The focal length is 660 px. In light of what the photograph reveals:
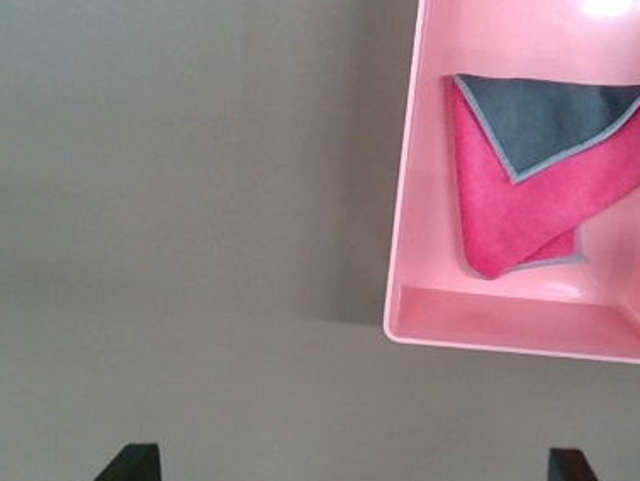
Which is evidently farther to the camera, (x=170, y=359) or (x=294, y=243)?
(x=170, y=359)

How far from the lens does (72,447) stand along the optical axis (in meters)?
0.688

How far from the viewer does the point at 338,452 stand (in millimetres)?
662

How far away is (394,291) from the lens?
53.7cm

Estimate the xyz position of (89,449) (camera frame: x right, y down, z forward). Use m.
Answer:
(-0.225, 0.206, 0.686)

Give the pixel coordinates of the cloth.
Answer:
[552, 181]

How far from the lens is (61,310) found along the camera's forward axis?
64.6 cm

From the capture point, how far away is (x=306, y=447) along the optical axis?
26.13 inches

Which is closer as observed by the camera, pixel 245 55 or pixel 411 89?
pixel 411 89

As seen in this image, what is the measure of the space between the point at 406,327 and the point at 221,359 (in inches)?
7.97

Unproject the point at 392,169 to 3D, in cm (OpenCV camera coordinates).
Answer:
(6.6, -6.3, 58.0)

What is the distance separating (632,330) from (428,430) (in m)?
0.221

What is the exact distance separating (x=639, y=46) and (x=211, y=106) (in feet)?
1.221

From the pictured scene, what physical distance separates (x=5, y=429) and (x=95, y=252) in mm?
211

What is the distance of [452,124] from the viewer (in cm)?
56.3

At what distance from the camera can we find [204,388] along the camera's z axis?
25.80 inches

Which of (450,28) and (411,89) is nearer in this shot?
(411,89)

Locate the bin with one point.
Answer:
[411, 221]

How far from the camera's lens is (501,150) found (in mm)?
548
